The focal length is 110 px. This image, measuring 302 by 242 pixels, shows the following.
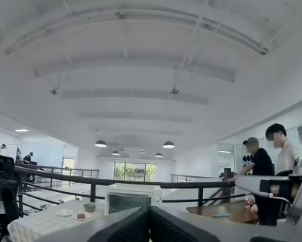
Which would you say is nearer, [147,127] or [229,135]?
[229,135]

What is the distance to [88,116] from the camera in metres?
5.015

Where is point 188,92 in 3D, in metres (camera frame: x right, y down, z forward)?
(1.232, -0.992, 3.796)

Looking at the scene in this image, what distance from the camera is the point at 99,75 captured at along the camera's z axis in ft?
10.459

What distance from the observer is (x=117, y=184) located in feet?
2.800

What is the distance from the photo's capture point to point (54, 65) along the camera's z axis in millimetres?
2520

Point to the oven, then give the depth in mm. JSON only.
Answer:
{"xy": [130, 199], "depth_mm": 670}

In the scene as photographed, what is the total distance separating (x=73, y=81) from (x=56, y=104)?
154.1 cm

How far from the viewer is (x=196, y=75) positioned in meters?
3.100

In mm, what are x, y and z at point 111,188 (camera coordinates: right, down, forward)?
(-289, 479, 695)

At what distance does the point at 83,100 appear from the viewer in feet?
13.689

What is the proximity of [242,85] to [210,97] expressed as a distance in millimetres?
1266

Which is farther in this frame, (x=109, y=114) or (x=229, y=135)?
(x=109, y=114)

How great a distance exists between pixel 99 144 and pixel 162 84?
11.489 feet

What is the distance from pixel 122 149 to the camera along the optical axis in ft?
22.491

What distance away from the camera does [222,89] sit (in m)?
3.434

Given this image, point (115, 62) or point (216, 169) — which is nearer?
point (115, 62)

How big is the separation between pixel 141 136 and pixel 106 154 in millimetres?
2508
